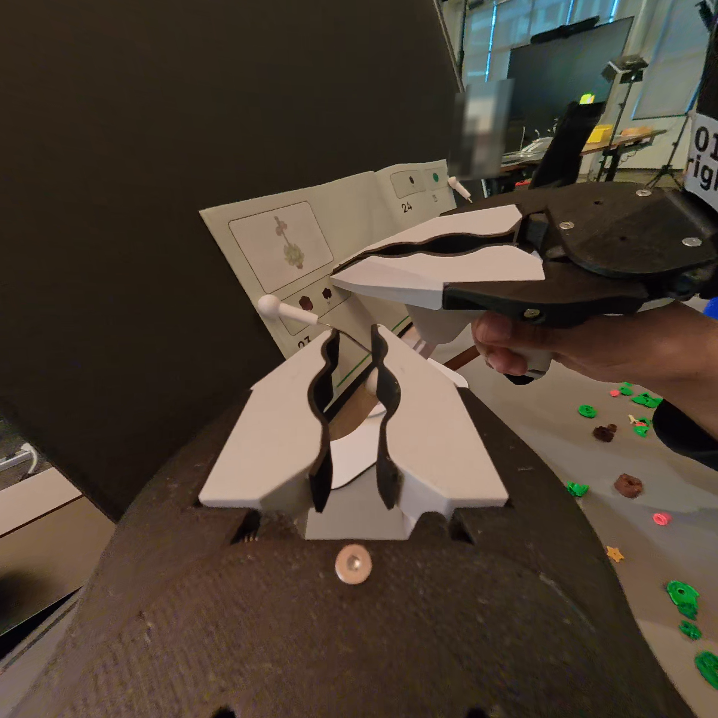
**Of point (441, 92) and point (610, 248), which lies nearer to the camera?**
point (610, 248)

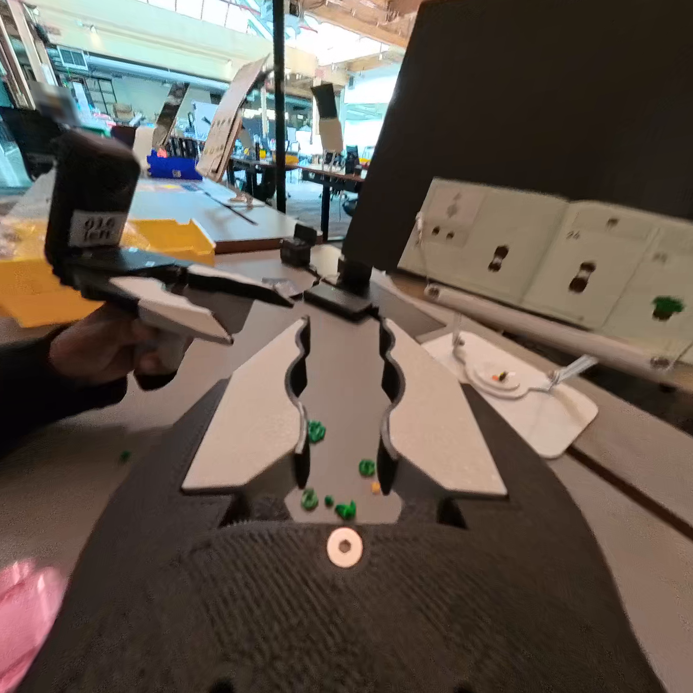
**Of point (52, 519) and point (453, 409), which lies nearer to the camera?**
point (453, 409)

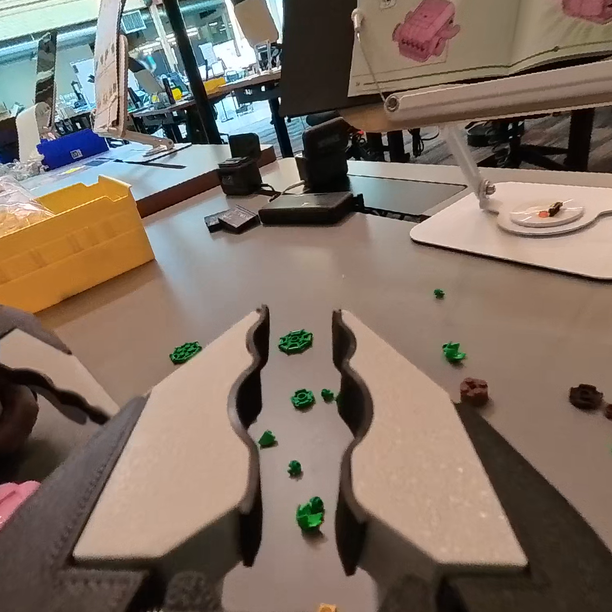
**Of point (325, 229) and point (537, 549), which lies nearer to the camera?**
point (537, 549)

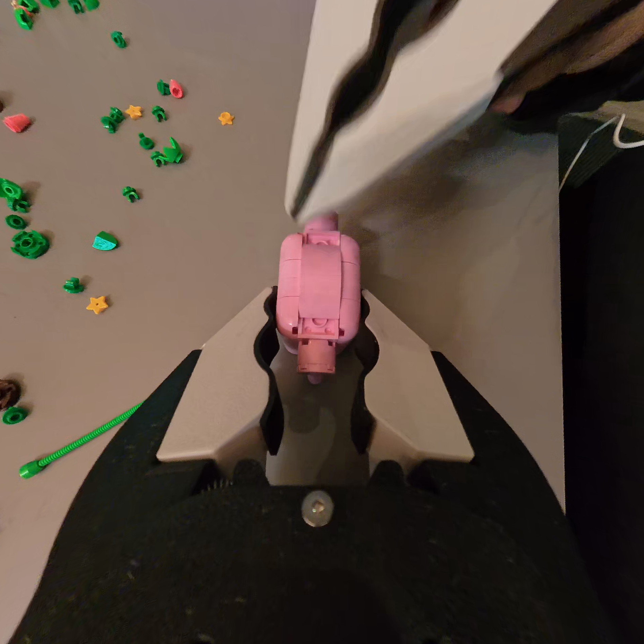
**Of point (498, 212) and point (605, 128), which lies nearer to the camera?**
point (498, 212)

